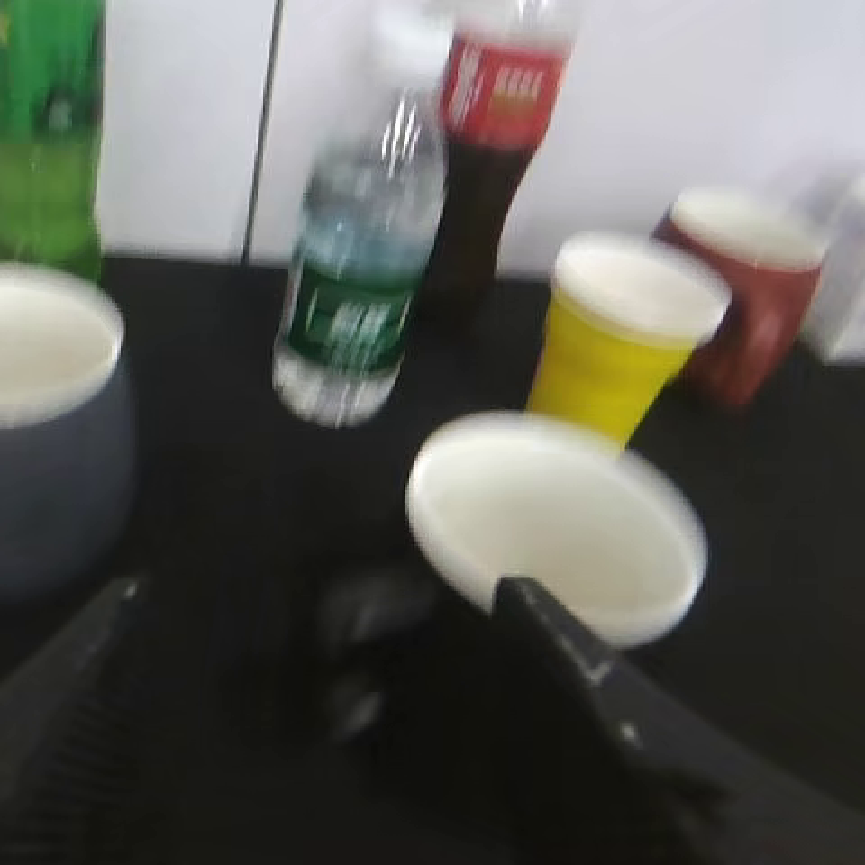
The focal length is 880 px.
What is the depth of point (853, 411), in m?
0.490
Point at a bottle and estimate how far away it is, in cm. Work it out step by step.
Position in the image: (372, 206)
Opposite edges: (305, 202), (433, 234)
Apparent size = sqrt((433 - 305)^2 + (234 - 202)^2) = 132 px
True size ≈ 5.4 cm
Depth = focal length * true size / apparent size = 880 * 5.4 / 132 = 36.0 cm
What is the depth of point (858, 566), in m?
0.379
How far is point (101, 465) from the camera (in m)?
0.278
